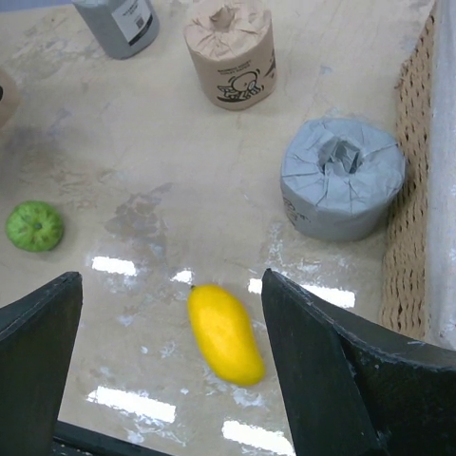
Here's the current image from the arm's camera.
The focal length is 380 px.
Relative to the box at 418,142, the yellow fruit at 223,332 is on the left in the image.
In this shot, the vertical image direction of the box at 418,142 with respect to the yellow fruit at 223,332 is up.
Horizontally in the image, the yellow fruit at 223,332 is, relative to the grey roll at 342,176, to the left.
The answer for where the yellow fruit at 223,332 is vertically in the image relative to the grey roll at 342,176 is down.
